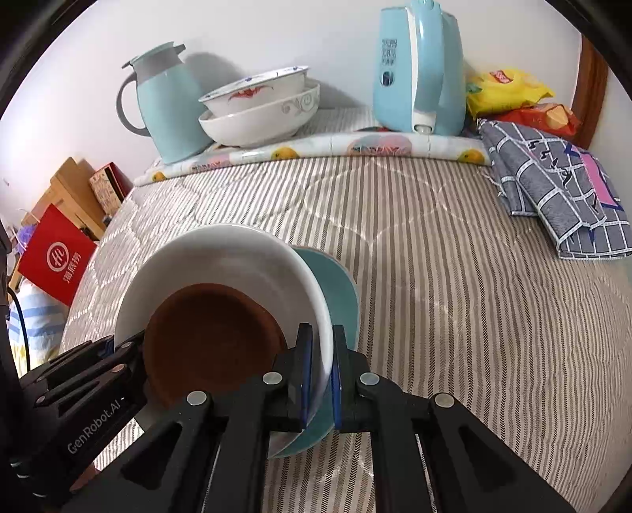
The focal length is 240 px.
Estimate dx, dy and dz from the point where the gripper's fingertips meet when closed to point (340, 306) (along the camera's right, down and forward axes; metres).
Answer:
(0.011, -0.013, 0.018)

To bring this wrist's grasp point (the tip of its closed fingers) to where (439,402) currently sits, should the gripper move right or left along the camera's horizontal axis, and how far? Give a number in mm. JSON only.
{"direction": "right", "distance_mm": 37}

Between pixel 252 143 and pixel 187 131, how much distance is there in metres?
0.165

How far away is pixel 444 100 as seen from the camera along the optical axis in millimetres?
226

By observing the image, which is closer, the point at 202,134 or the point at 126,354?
the point at 126,354

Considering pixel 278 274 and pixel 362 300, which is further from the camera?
pixel 362 300

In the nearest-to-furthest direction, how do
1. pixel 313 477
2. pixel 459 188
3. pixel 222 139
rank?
pixel 313 477 → pixel 459 188 → pixel 222 139

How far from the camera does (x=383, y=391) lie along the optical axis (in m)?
0.070

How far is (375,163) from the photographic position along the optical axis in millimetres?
278

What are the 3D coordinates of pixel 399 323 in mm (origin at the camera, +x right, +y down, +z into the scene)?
(60, 42, 175)

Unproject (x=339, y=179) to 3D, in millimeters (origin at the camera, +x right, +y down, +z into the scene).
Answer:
(22, -104, 267)

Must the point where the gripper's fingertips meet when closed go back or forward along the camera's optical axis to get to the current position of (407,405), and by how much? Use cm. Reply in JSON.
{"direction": "back", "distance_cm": 6.3}

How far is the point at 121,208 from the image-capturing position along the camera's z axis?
350 millimetres

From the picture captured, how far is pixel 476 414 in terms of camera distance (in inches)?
4.94

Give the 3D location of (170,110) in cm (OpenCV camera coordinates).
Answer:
(-25.8, -27.2, 29.0)

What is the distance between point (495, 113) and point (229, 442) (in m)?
0.472

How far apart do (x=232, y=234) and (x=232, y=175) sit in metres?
0.231

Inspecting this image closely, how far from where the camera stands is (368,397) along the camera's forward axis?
0.071 metres

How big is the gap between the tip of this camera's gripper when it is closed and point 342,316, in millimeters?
20

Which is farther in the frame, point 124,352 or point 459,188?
point 459,188

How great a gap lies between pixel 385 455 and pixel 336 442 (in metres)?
0.117

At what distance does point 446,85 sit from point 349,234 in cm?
24.2

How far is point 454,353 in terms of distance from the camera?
0.154 metres

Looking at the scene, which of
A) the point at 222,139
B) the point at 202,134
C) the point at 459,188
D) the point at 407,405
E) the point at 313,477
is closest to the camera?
the point at 407,405

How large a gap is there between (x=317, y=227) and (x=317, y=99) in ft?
0.702

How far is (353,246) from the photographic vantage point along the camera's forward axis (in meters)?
0.217

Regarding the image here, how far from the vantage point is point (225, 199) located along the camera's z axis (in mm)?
285
